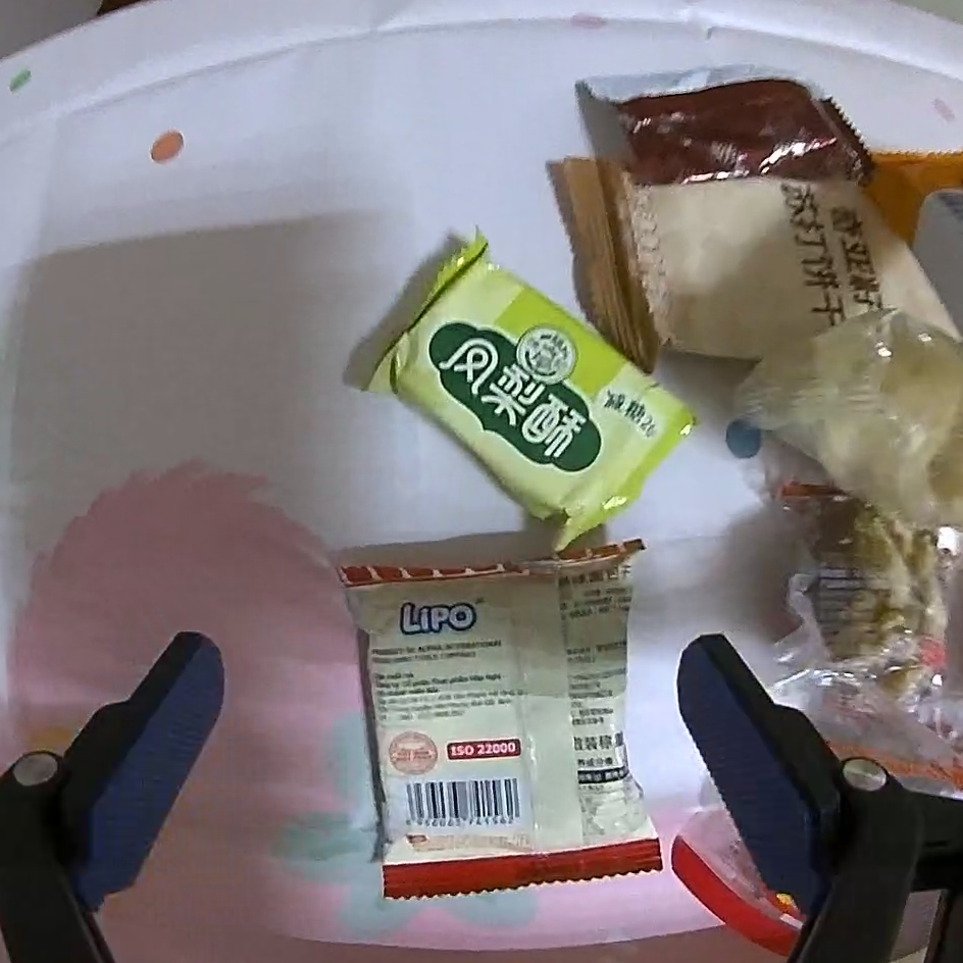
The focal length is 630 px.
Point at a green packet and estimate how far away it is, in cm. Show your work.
Position in the image: (562, 419)
Edge pixels: (421, 310), (639, 493)
Size in the image = √((639 − 421)² + (493 − 310)²) = 285 px
Physical size ≈ 6.6 cm
Distance from the camera = focal length × physical size ÷ size in the image = 630 × 6.6 ÷ 285 = 14.6 cm
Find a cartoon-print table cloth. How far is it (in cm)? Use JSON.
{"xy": [171, 221], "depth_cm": 17.1}
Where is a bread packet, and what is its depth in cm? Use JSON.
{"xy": [500, 667], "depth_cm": 14.7}
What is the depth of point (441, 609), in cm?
15.0
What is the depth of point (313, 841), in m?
0.145
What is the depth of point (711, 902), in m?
0.131
